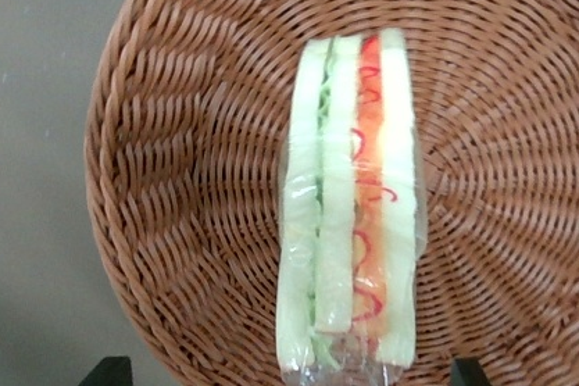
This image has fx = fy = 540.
**sideways + vertical offset from gripper axis to the basket at x=554, y=132**
right 120 millimetres and up 65 millimetres

**How much more must the gripper move forward for its fingers to be level with the sandwich at x=354, y=215?**
roughly 37 millimetres

**From the wrist camera view, is the sandwich at x=354, y=215 on the gripper's left side?**
no

**Find the depth of the basket at x=554, y=132.**
roughly 263 millimetres

